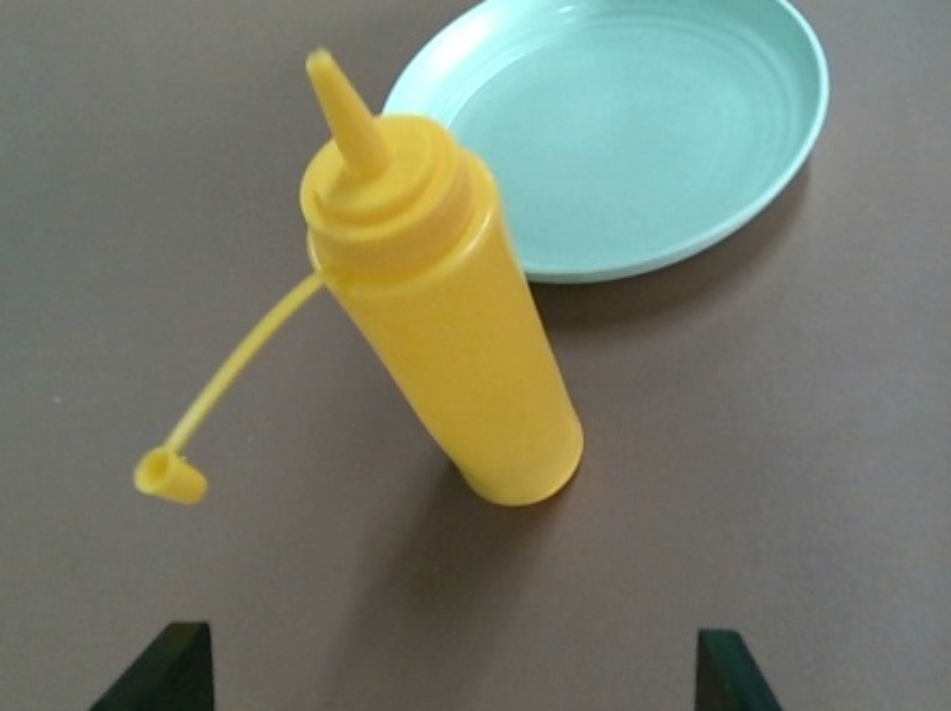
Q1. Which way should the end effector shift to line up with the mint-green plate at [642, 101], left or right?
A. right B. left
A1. A.

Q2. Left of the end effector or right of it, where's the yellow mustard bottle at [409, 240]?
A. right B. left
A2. B.

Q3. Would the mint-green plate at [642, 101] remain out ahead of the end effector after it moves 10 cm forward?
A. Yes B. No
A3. A.

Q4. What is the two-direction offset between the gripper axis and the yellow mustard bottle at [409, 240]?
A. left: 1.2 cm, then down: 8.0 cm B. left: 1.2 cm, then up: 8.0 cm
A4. B.

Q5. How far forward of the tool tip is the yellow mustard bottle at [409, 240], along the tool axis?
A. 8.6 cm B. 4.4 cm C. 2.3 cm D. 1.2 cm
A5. C.

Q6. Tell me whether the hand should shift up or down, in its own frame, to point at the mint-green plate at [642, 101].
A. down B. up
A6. B.

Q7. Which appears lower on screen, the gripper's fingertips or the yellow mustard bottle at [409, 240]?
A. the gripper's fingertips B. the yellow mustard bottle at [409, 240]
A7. A.

